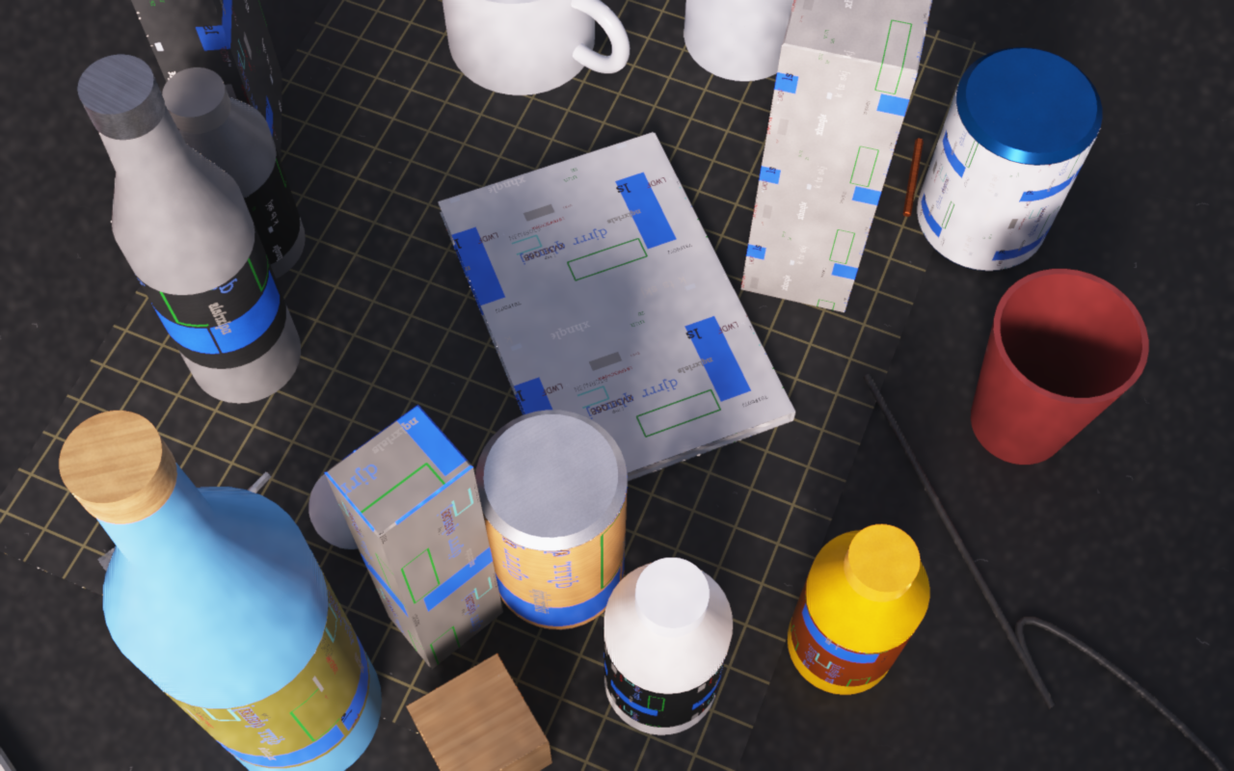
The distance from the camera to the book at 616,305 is 0.78 metres.
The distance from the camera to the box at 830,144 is 0.66 metres.
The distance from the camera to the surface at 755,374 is 0.76 metres.
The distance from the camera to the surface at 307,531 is 0.73 metres.
